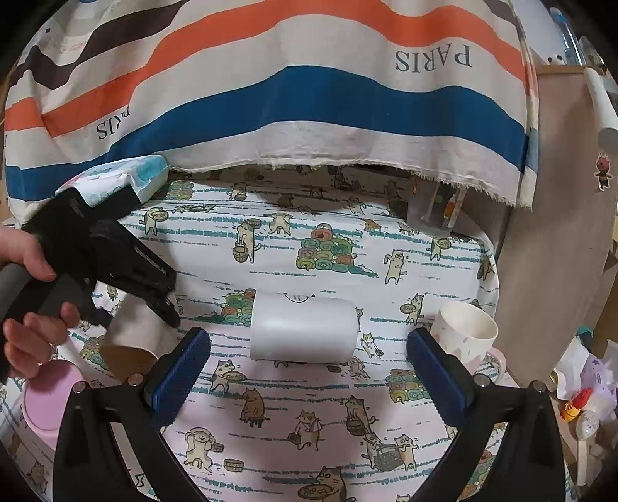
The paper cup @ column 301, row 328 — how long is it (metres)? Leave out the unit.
0.109

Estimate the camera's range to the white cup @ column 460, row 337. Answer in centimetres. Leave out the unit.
19.7

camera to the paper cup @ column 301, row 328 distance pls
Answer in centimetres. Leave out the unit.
22.9

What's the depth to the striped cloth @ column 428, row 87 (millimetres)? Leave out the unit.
213

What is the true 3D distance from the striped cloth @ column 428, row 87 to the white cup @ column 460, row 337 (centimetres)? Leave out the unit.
29.8

